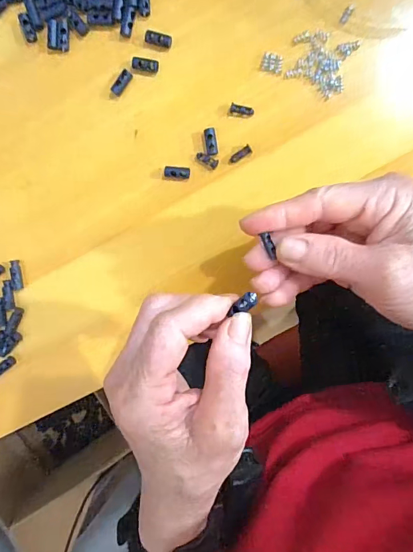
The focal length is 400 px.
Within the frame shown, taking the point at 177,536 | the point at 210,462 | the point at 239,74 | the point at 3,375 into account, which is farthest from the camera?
the point at 3,375

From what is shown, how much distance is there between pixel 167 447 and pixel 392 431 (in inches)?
7.61

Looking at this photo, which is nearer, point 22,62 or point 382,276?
point 382,276

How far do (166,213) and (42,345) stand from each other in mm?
147

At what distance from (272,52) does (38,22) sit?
0.563 ft

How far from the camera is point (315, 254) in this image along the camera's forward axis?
21.5cm

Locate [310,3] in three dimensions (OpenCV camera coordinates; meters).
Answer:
(0.071, -0.186, 0.274)

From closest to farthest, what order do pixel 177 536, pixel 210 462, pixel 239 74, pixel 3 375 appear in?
pixel 210 462, pixel 177 536, pixel 239 74, pixel 3 375

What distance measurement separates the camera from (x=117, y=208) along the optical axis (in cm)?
31.0

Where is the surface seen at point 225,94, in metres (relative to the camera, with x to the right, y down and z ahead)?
(0.013, -0.130, 0.287)

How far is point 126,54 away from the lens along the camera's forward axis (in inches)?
11.39

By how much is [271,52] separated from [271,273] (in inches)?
6.34

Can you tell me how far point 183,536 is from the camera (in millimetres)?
223

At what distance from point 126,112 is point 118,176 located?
0.05 m

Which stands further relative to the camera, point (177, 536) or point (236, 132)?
point (236, 132)

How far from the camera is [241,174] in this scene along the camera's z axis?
291mm

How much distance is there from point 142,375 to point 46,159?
207 mm

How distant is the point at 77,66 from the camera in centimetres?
29.7

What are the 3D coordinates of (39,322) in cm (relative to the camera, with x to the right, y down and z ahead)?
(-13.5, 3.7, 32.3)

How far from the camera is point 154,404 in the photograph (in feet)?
0.61

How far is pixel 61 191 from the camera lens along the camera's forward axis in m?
0.31

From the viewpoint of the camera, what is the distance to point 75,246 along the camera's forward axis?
1.040 ft
